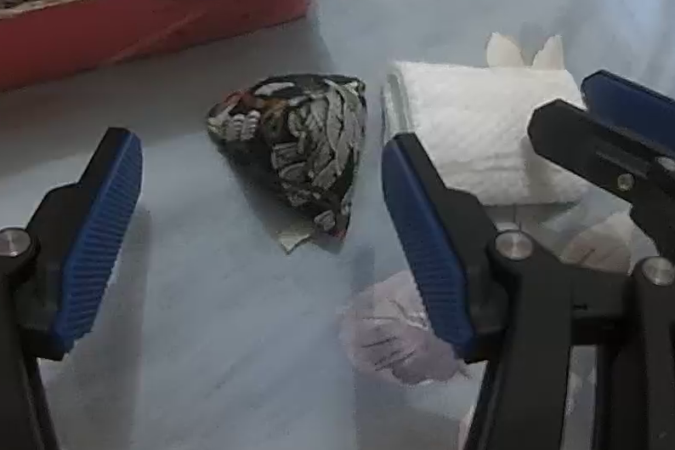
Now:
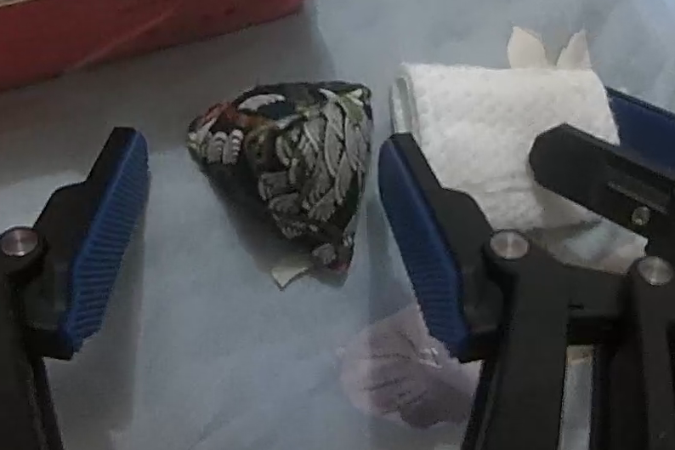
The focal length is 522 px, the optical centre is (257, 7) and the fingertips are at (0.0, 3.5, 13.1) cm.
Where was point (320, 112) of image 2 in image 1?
[323, 96]
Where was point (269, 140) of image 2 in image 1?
[283, 116]
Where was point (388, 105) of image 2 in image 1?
[379, 99]
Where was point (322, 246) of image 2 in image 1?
[324, 213]
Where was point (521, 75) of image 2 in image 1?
[501, 73]
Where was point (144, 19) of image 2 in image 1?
[176, 19]
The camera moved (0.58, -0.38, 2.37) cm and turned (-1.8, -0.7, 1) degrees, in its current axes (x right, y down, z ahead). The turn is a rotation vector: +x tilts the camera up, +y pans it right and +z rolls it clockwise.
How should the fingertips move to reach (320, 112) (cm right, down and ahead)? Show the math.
Match in image 1: (323, 96)
Lens distortion: small
Without the rotation = (323, 96) rotated by (1.8, 0.7, -1) degrees = (331, 78)
Disparity in y = 78 − 112 = -34 px
Pixels from centre = 78 − 7 = 71 px
Depth = (focal length × move down − pixels from centre × move ahead) / disparity = (522 × (-0.38) − 71 × 2.37) / (-34) = (-198.36 − 168.27) / (-34) = -366.63 / (-34) = 10.8 cm
Right of the camera = (x − centre x) × depth / focal length = (320 − 257) × 10.8 / 522 = 1.3 cm
Down from the camera = (y − centre y) × depth / focal length = (112 − 7) × 10.8 / 522 = 2.2 cm
Offset = (right, down, depth) − fingertips = (1.3, 2.2, 10.8) − (0.0, 3.5, 13.1) = (1.3, -1.3, -2.3) cm
Would the fingertips close on that exact spot? no
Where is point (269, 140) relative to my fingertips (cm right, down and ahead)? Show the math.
Match in image 1: (283, 116)
Lens distortion: small
Without the rotation = (283, 116) rotated by (1.8, 0.7, -1) degrees = (291, 99)
Disparity in y = 99 − 140 = -41 px
Pixels from centre = 99 − 7 = 92 px
Depth = (focal length × move down − pixels from centre × move ahead) / disparity = (522 × (-0.38) − 92 × 2.37) / (-41) = (-198.36 − 218.04) / (-41) = -416.4 / (-41) = 10.2 cm
Right of the camera = (x − centre x) × depth / focal length = (269 − 257) × 10.2 / 522 = 0.2 cm
Down from the camera = (y − centre y) × depth / focal length = (140 − 7) × 10.2 / 522 = 2.6 cm
Offset = (right, down, depth) − fingertips = (0.2, 2.6, 10.2) − (0.0, 3.5, 13.1) = (0.2, -0.9, -2.9) cm
Would the fingertips close on that exact spot? maybe
